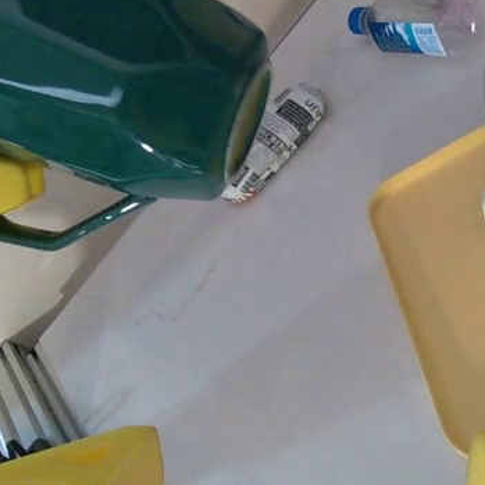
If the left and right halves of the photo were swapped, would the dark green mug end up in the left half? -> No
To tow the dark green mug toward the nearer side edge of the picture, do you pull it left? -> Yes
